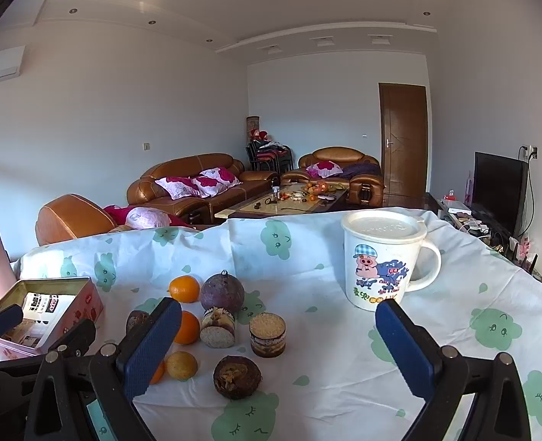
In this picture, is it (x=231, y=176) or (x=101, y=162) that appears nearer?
(x=101, y=162)

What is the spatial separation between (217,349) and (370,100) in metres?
4.463

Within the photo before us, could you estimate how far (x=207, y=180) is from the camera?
2.801m

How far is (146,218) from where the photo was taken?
1299 mm

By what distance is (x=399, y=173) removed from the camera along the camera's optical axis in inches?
148.20

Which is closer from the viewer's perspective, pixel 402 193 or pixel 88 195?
pixel 88 195

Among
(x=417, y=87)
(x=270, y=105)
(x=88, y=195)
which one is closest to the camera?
(x=88, y=195)

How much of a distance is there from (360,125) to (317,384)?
4.355m

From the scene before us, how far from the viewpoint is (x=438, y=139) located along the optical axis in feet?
9.692

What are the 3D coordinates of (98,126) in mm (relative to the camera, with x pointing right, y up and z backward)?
(-1916, 1072, -1935)

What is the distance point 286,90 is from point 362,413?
15.736ft

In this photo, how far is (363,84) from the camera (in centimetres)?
351.2

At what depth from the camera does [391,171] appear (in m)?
3.811

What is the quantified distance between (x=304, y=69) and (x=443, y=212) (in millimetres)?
3656

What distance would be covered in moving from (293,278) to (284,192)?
73.18 inches

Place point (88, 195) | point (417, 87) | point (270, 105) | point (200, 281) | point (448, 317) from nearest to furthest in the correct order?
point (448, 317) < point (200, 281) < point (88, 195) < point (417, 87) < point (270, 105)

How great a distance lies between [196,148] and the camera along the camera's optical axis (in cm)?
336.5

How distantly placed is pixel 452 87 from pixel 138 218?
149.12 inches

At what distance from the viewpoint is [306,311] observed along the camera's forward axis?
0.821ft

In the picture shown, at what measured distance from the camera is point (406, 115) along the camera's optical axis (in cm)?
338.9

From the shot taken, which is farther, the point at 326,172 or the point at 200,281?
the point at 326,172

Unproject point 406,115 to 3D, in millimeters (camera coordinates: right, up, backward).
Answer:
(2385, 1908, -3400)

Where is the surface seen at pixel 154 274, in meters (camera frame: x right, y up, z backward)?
(-0.176, -0.080, -0.318)
